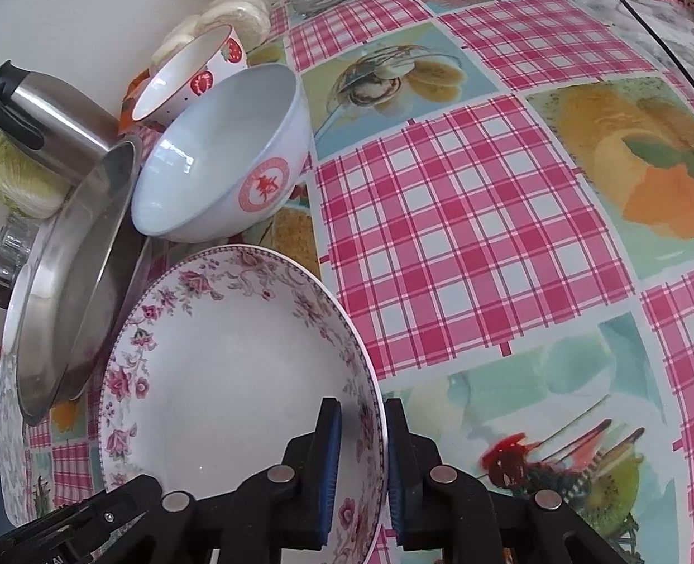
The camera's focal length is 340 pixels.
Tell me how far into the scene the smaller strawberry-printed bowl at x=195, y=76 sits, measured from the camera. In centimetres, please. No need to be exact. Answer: 20 centimetres
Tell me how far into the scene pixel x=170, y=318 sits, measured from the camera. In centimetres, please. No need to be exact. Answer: 16 centimetres
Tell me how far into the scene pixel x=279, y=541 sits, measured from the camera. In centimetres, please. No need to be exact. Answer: 5 centimetres
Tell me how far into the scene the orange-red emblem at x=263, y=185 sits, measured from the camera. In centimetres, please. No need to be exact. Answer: 14 centimetres
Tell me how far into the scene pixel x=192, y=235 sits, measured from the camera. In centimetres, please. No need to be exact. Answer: 14 centimetres
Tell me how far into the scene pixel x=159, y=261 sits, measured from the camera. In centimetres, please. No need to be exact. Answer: 23 centimetres
